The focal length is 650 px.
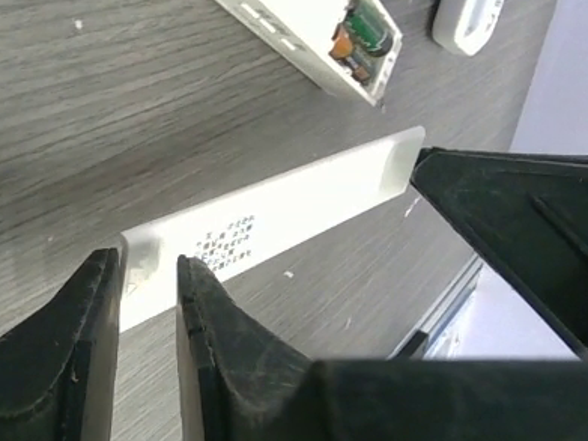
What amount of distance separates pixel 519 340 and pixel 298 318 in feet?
1.786

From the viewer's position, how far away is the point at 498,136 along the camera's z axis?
0.617m

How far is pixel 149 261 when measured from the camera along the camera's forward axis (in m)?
0.149

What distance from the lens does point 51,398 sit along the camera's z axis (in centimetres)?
6.2

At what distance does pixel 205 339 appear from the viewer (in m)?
0.093

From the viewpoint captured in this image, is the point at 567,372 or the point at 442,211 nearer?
the point at 567,372

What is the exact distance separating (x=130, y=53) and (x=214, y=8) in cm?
3.6

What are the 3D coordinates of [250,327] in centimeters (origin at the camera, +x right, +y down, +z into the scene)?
(-0.7, 1.6, 9.9)

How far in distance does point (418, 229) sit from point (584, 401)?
0.453m

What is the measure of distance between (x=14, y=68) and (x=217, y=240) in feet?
0.225

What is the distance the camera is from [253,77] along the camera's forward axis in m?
0.213

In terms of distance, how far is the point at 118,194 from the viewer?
172 millimetres

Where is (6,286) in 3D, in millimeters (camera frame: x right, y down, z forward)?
(-68, 16, 147)

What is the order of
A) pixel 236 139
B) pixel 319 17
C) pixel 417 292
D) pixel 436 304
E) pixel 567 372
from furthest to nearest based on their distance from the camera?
1. pixel 436 304
2. pixel 417 292
3. pixel 236 139
4. pixel 319 17
5. pixel 567 372

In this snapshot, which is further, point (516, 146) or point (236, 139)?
point (516, 146)

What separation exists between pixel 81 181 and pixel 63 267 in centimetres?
2.4

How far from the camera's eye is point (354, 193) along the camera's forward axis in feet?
0.759

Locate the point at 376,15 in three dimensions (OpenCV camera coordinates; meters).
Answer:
(0.027, -0.069, 0.225)

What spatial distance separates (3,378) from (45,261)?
0.290ft

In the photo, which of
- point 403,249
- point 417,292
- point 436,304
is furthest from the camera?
point 436,304

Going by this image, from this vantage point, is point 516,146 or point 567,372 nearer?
point 567,372

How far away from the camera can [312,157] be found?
27.7 cm

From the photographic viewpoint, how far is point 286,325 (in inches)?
12.71
